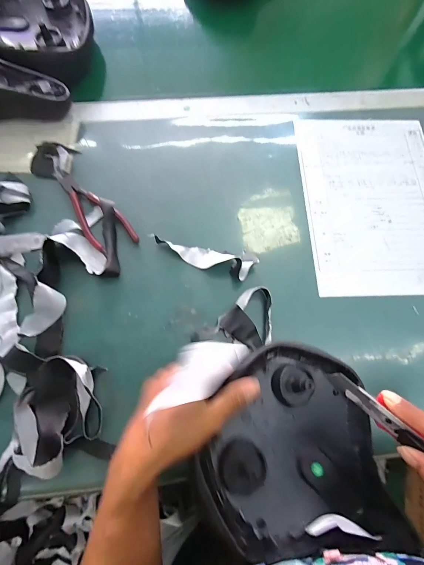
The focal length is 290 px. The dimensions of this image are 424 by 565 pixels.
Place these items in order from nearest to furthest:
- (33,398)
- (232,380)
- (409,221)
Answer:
(232,380) → (33,398) → (409,221)

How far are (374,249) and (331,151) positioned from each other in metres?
0.17

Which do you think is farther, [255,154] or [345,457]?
[255,154]

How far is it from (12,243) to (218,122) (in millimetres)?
350

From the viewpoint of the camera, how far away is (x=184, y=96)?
1.567ft

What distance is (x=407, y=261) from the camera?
1.296ft

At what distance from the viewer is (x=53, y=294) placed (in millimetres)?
342

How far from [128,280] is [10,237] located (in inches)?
6.33

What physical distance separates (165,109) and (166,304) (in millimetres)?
330

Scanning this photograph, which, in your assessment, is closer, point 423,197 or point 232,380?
point 232,380

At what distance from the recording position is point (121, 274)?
0.37 metres

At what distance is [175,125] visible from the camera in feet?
1.49

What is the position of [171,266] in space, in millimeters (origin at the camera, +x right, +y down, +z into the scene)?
(-53, -22, 375)

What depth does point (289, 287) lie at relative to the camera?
1.321 feet

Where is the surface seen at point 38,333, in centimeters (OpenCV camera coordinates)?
(-20.7, 6.1, 34.2)

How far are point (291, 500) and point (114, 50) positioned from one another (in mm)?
725

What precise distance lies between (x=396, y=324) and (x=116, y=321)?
358 mm

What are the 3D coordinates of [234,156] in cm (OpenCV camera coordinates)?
(3.5, -19.2, 43.6)

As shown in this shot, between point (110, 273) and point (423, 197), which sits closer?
point (110, 273)

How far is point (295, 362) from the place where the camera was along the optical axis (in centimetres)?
29.5

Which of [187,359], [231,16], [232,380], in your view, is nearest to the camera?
[187,359]

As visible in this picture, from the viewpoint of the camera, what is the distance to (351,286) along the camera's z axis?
1.271 ft

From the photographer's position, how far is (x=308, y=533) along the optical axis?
0.24 meters
